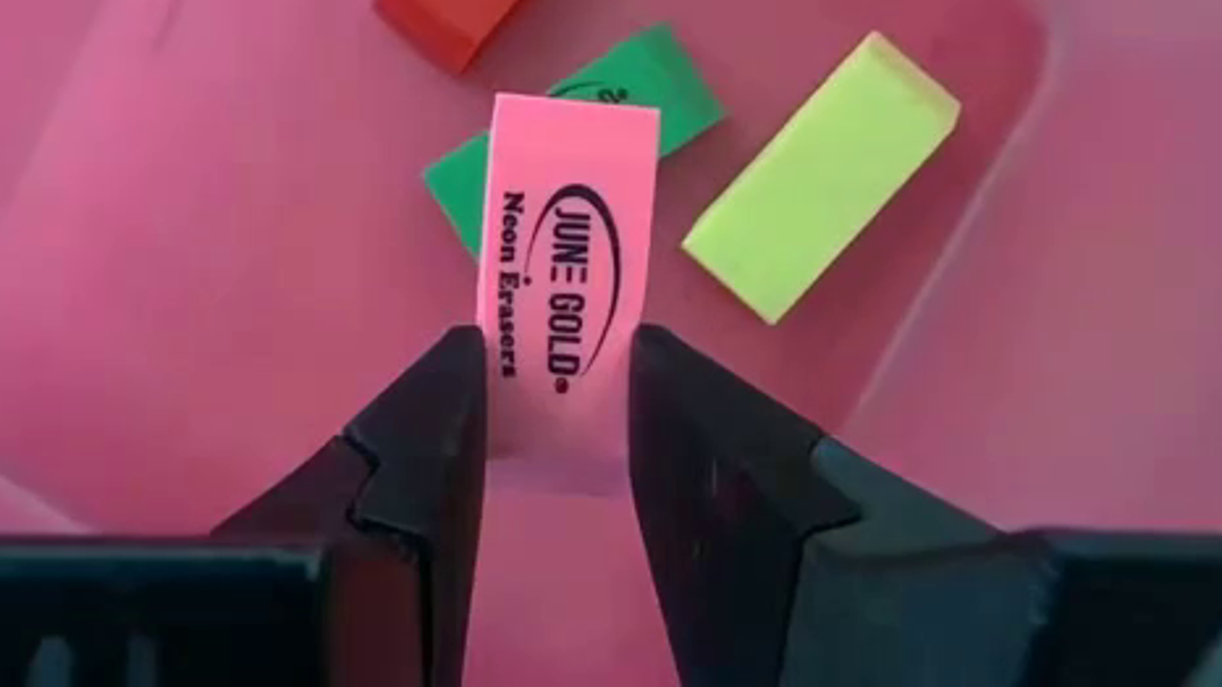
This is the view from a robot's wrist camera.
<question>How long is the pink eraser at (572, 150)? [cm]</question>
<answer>4.3</answer>
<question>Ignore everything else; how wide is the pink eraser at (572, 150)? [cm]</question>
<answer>2.0</answer>
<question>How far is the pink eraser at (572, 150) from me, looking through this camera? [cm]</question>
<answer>10.4</answer>
